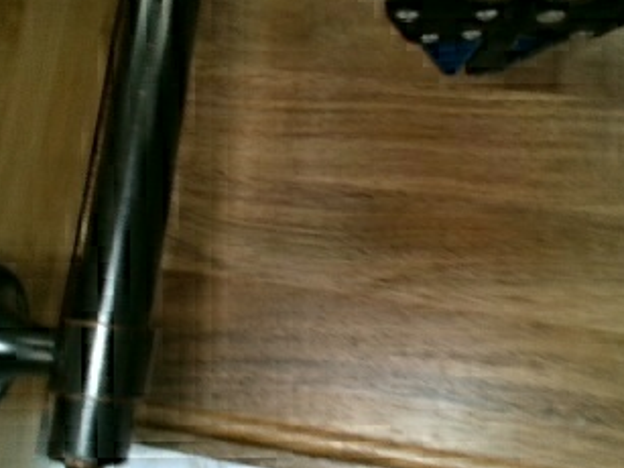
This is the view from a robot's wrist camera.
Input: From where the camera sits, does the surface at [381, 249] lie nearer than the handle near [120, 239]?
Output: nope
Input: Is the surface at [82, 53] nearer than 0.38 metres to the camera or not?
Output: yep
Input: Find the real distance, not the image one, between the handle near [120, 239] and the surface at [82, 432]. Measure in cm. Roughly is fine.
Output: 5 centimetres
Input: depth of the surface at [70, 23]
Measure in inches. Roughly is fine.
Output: 9 inches
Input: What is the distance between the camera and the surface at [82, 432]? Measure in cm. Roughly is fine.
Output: 17 centimetres
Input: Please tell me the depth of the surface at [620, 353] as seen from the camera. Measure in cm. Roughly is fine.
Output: 22 centimetres
